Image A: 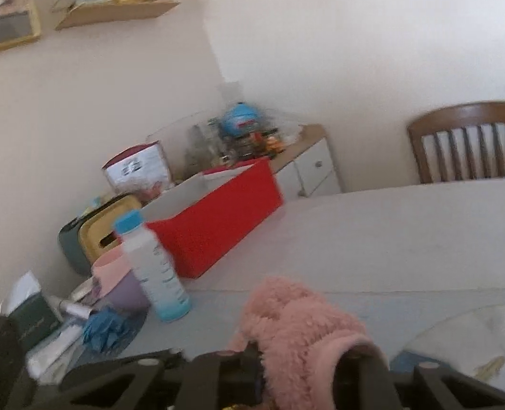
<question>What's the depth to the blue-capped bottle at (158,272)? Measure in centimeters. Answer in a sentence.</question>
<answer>I'd estimate 44.3cm.</answer>
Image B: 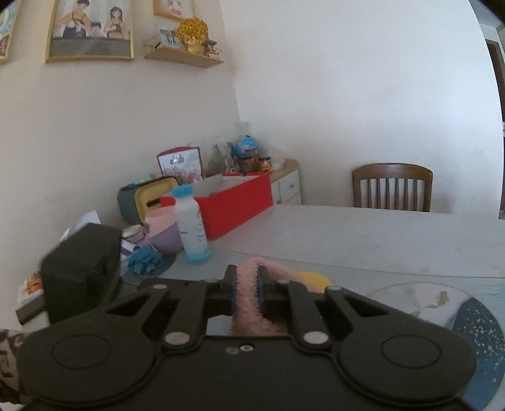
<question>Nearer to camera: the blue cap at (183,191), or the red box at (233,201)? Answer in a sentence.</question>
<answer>The blue cap is closer to the camera.</answer>
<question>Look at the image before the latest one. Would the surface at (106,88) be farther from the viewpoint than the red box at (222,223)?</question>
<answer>Yes.</answer>
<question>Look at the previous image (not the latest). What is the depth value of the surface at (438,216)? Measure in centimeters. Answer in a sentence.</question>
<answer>That's 45.0cm.</answer>
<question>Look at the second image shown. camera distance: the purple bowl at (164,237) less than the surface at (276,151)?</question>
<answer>Yes.</answer>
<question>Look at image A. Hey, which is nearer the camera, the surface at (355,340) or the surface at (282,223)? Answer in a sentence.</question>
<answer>The surface at (355,340) is closer.</answer>
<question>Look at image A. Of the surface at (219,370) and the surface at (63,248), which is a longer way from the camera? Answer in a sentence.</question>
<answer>My answer is the surface at (63,248).</answer>
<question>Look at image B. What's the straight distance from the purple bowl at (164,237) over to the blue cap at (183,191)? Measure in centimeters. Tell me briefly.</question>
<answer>Just about 12.2cm.</answer>
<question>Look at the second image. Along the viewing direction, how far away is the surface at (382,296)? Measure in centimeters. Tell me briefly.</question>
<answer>28.0cm, roughly.</answer>
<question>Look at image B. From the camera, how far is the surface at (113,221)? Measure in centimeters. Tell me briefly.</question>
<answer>Depth: 76.5cm.</answer>
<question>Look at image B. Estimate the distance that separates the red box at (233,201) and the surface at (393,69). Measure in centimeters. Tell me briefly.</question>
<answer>Approximately 106.8cm.</answer>
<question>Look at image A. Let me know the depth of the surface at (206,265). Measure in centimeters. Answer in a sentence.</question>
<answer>The depth is 57.6cm.</answer>
